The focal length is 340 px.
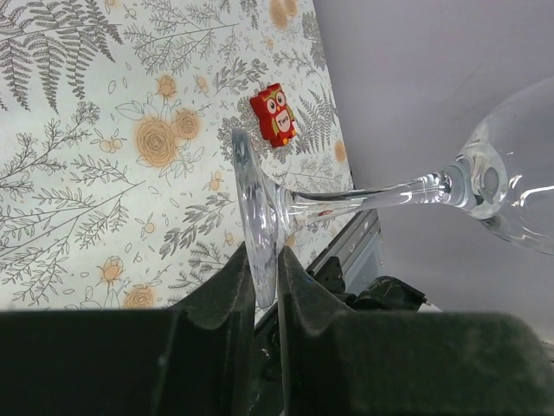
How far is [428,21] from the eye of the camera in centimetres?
49.5

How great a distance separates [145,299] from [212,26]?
288 millimetres

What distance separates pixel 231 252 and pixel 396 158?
14.92 inches

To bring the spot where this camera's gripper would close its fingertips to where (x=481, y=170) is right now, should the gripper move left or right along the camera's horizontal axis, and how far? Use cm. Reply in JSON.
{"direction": "right", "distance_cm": 8.2}

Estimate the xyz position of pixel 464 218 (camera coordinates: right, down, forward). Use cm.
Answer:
(34.7, 1.4, 60.3)

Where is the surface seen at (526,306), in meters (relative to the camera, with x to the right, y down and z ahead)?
(0.461, 0.171, 0.603)

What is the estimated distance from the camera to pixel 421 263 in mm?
691

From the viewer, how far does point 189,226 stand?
334 millimetres

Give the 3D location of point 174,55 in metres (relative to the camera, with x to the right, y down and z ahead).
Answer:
(-0.092, -0.150, 0.324)

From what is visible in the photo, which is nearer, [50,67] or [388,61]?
[50,67]

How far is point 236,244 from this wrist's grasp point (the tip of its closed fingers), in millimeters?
240

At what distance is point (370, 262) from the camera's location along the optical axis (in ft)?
2.25

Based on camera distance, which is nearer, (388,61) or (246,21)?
(246,21)

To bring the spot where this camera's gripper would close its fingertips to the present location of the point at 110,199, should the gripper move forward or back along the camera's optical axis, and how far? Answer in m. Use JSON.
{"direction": "forward", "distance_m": 0.123}

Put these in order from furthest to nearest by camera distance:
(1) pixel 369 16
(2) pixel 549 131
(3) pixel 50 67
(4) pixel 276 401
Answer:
(1) pixel 369 16 > (4) pixel 276 401 > (3) pixel 50 67 > (2) pixel 549 131

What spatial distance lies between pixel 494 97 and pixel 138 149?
495mm

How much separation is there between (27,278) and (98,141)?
111mm

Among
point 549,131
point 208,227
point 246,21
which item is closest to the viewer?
point 549,131

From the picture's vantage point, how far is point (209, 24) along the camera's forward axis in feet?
1.18

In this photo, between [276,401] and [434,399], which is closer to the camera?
[434,399]

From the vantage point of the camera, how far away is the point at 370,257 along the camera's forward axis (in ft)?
2.25

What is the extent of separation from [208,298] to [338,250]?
51.4 centimetres

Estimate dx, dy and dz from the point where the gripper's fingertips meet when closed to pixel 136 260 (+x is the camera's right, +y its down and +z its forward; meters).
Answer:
(-0.113, 0.024, 0.139)

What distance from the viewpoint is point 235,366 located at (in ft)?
0.22

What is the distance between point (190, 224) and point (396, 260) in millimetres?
534

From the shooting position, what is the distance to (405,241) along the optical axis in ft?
2.28

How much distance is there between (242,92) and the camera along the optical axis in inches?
15.73
